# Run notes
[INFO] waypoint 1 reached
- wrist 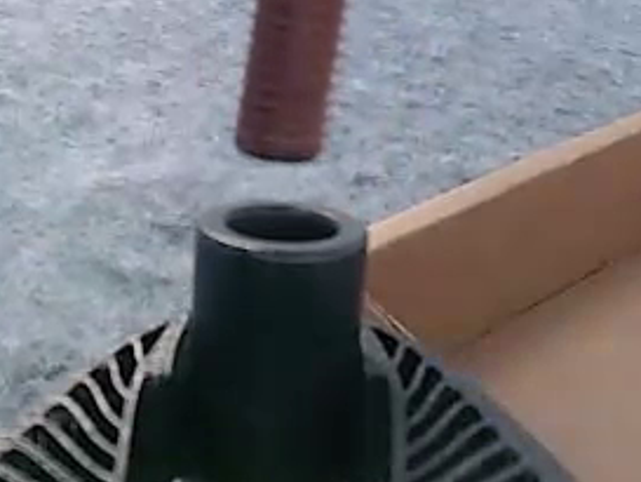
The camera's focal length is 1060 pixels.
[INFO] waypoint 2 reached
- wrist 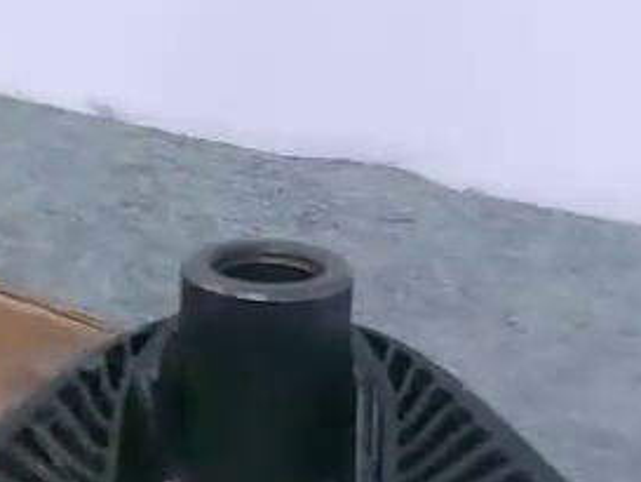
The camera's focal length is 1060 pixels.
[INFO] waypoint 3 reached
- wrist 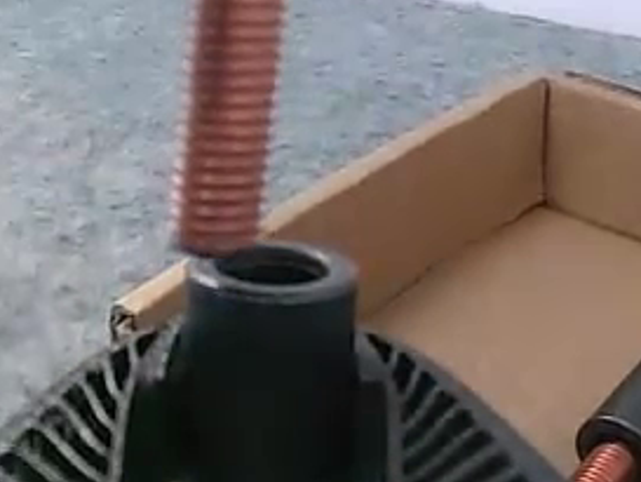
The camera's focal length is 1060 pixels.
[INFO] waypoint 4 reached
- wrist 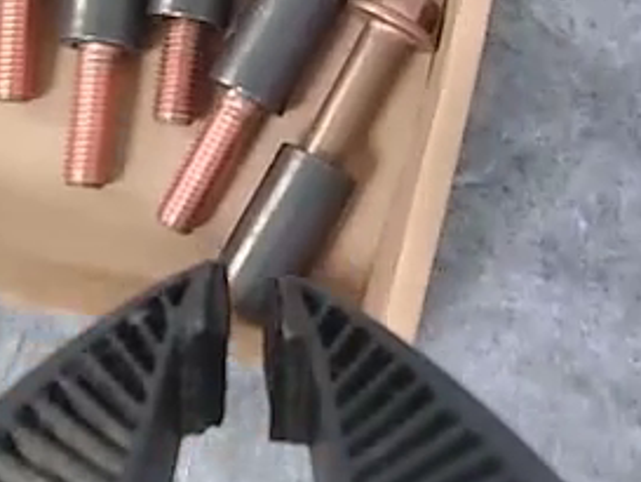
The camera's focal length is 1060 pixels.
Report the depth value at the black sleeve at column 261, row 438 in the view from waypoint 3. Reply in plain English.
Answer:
That's 11.6 cm.
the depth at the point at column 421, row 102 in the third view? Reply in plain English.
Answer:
It's 37.1 cm away.
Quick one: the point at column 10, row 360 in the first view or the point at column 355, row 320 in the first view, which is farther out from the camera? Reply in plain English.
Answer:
The point at column 10, row 360 in the first view is further.
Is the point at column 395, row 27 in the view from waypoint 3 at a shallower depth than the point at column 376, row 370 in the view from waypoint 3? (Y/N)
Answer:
N
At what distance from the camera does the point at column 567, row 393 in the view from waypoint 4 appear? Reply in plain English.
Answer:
Around 21.7 cm.
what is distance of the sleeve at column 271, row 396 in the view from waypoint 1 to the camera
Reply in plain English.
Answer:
Roughly 11.4 cm.
